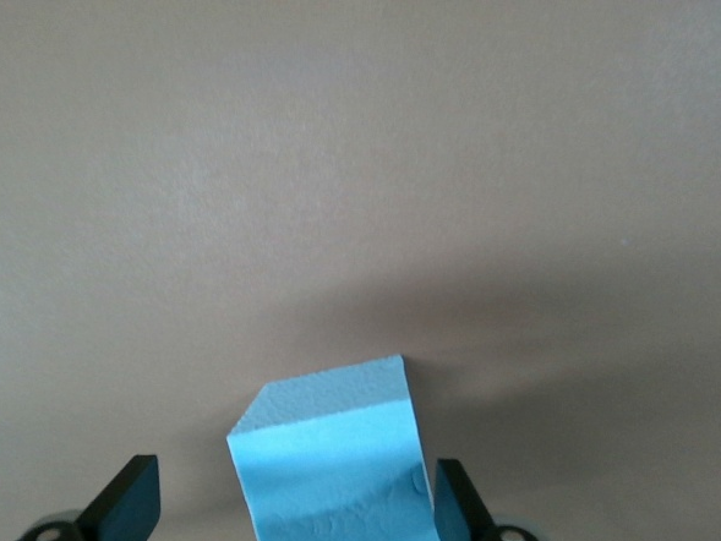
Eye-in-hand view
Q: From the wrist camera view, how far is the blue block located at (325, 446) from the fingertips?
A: Around 22 millimetres
